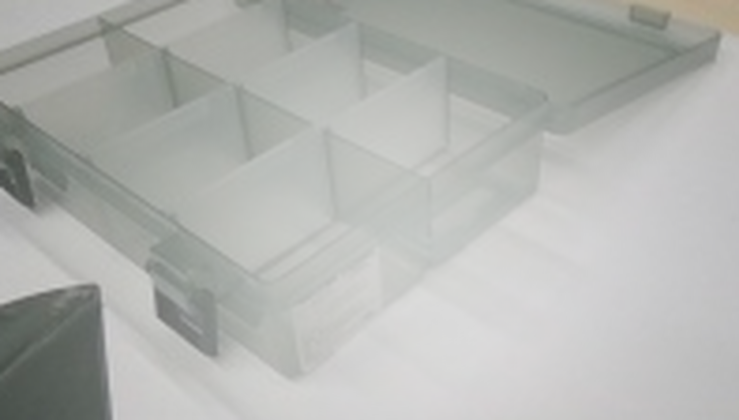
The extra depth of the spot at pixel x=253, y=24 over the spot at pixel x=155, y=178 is 6.7 centimeters.
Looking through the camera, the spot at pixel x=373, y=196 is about 28.0 centimeters away.
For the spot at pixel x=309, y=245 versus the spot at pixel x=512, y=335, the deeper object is the spot at pixel x=309, y=245.
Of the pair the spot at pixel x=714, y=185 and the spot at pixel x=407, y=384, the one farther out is the spot at pixel x=714, y=185.
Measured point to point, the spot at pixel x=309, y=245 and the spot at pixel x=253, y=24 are 12.3 centimeters apart.
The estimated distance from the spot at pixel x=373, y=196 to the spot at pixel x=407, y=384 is 6.9 centimeters.
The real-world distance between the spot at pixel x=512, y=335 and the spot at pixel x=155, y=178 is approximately 13.9 centimeters.
